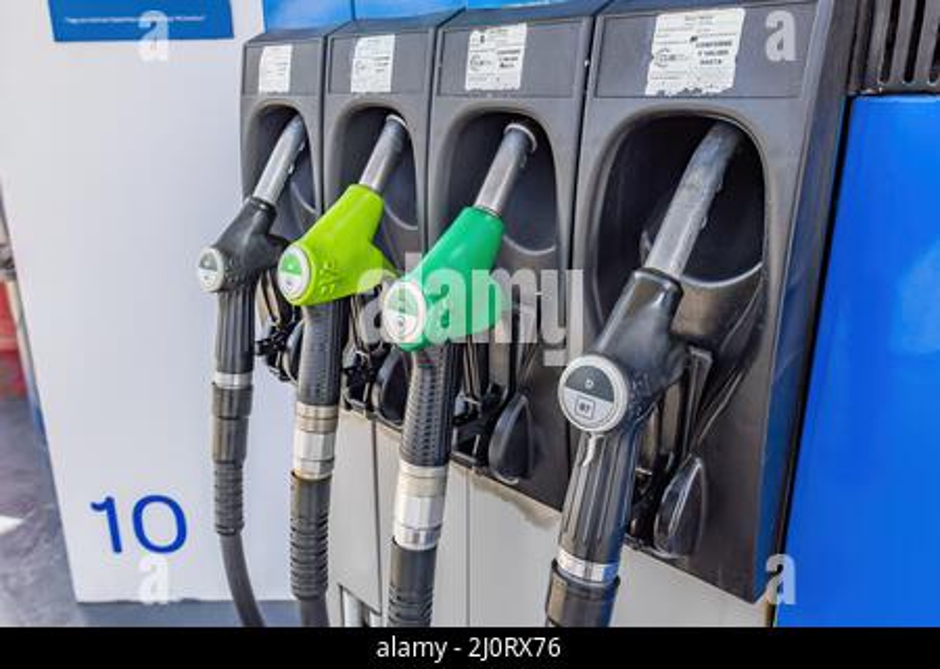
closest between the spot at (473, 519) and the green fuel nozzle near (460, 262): the green fuel nozzle near (460, 262)
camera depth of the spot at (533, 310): 1.39 metres
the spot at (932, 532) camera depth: 1.23 metres
